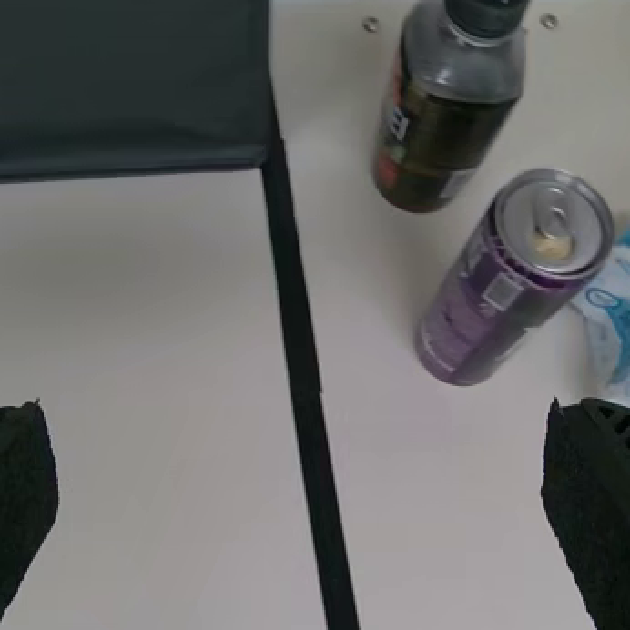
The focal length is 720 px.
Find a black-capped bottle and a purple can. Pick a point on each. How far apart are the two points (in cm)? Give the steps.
Black-capped bottle: at (456, 77), depth ≈ 36.3 cm
Purple can: at (541, 241), depth ≈ 31.1 cm
Difference in the image plane ≈ 9.8 cm
Depth difference = 36.3 − 31.1 = 5.2 cm
Distance = √(difference in the image plane² + depth difference²) = √(9.8² + 5.2²) = 11.1 cm
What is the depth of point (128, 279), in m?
0.437
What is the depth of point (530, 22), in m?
0.551
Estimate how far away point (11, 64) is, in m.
0.369
